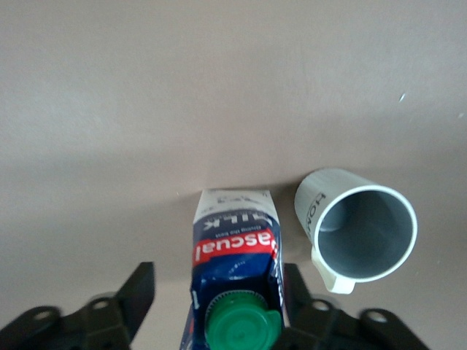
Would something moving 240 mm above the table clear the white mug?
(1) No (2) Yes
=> (2) Yes
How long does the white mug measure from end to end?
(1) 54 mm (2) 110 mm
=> (2) 110 mm
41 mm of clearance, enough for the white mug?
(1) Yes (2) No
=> (2) No
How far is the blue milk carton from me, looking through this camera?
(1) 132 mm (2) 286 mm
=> (1) 132 mm
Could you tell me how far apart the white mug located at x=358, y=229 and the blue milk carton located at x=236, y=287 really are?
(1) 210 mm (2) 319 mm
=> (1) 210 mm
